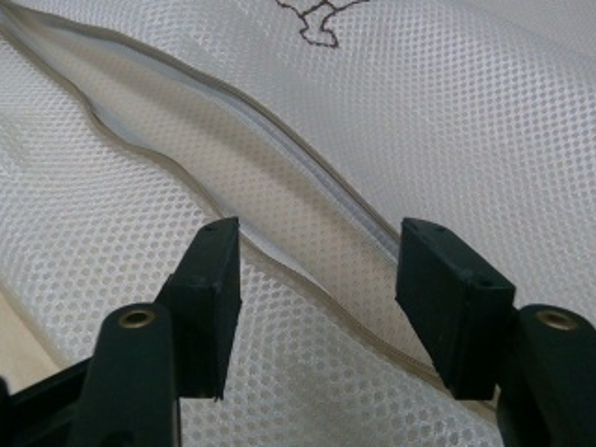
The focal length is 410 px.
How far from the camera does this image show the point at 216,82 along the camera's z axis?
148mm

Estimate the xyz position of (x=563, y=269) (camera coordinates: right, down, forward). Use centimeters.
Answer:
(10.6, 1.8, 16.4)

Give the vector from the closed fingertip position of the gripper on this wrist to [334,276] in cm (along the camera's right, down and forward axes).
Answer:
(0.9, 1.2, 4.4)

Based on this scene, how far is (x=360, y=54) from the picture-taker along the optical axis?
0.687 ft

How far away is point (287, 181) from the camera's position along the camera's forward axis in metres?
0.18

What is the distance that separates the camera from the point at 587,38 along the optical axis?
246 mm

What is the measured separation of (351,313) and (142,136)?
0.12 meters

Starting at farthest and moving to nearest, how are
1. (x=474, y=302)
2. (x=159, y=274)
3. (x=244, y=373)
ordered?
(x=159, y=274) → (x=244, y=373) → (x=474, y=302)

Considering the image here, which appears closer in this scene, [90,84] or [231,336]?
[231,336]

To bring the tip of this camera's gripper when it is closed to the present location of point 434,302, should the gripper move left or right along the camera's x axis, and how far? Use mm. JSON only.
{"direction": "right", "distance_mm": 23}

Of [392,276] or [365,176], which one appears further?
[365,176]

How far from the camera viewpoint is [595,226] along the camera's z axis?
0.571 ft

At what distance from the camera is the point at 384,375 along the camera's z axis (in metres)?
0.13

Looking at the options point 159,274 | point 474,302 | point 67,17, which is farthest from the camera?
point 67,17

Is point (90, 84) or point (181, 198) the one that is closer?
point (181, 198)

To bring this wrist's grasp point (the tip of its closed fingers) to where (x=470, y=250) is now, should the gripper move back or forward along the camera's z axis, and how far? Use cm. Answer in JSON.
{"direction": "back", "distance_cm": 2.8}

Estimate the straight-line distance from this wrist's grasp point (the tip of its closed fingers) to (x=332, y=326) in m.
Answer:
0.04

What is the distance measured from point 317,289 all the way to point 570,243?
111mm

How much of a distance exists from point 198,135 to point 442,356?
0.15 meters

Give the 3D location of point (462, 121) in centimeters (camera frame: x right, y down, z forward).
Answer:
(8.0, -4.9, 19.8)

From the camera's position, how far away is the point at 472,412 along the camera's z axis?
106mm

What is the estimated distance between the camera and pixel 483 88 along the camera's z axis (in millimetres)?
205

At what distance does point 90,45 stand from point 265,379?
197 millimetres

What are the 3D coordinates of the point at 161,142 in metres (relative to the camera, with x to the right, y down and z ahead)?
(-0.064, -0.038, 0.187)

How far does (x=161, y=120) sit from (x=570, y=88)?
0.20 meters

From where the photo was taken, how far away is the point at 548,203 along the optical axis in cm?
17.9

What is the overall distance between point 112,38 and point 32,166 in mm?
66
